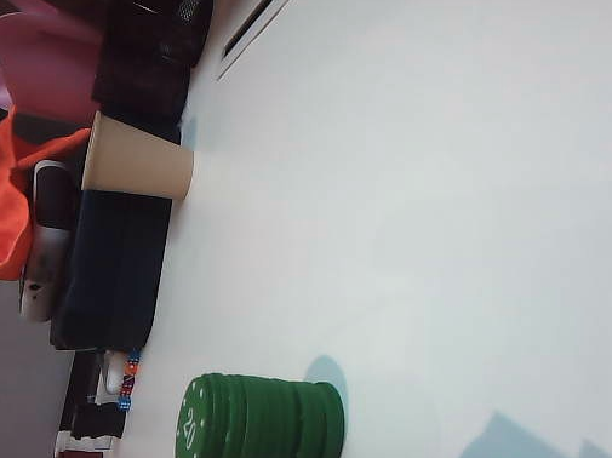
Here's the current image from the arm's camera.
The paper cup: how wide?
Answer: Roughly 5.8 centimetres.
Which is nearer in depth, the paper cup or the orange cloth?
Answer: The paper cup is nearer.
